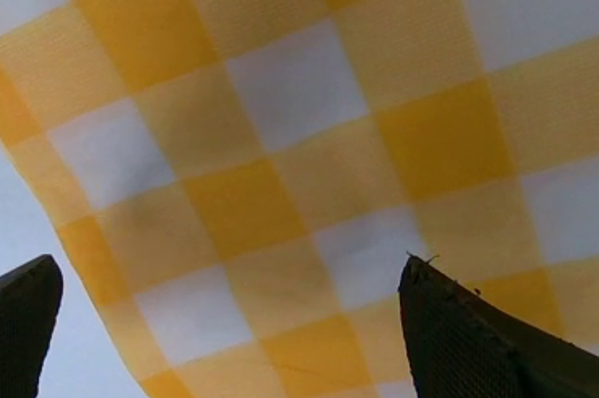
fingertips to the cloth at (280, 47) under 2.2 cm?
No

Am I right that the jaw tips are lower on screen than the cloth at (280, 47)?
Yes

